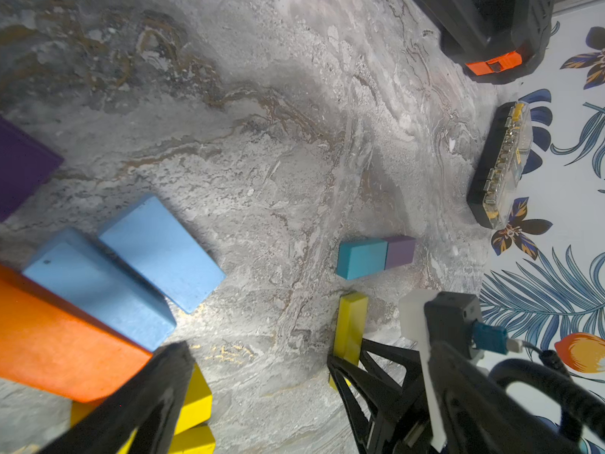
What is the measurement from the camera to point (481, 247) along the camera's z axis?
52.7 cm

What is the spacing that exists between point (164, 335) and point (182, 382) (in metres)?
0.038

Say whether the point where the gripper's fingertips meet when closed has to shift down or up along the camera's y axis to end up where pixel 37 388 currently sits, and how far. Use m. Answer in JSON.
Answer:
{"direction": "down", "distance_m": 0.018}

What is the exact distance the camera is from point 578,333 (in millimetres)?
502

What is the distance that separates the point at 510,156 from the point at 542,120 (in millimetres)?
263

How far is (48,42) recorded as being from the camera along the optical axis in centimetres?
10.2

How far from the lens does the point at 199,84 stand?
13.9 cm

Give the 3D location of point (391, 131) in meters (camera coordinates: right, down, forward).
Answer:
(0.093, -0.093, 0.256)

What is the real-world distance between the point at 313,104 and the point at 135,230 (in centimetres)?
14.1

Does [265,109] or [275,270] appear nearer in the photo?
[265,109]

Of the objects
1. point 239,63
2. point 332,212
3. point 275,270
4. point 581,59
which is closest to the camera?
point 239,63

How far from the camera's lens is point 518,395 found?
0.588m

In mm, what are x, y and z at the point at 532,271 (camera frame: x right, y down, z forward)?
(515, 92, 557)

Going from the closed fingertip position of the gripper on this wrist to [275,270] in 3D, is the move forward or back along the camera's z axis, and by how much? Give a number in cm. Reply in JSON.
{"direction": "forward", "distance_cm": 9.9}

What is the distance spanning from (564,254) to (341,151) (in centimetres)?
60.8

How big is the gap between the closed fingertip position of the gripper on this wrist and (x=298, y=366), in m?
0.154

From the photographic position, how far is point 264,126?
167 mm

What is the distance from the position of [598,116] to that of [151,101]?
76.5 centimetres

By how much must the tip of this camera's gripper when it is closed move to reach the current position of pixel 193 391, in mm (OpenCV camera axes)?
(-64, 40, 51)

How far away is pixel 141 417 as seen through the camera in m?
0.075

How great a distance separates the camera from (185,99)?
0.136 meters

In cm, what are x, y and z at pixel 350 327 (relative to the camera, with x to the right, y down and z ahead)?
(4.7, 9.2, 25.2)

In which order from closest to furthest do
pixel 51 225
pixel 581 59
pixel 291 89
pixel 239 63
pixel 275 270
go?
1. pixel 51 225
2. pixel 239 63
3. pixel 291 89
4. pixel 275 270
5. pixel 581 59

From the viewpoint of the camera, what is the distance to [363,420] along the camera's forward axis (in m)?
0.252

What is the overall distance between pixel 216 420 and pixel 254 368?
1.54 inches

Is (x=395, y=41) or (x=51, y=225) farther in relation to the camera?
(x=395, y=41)

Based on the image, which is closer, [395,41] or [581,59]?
[395,41]
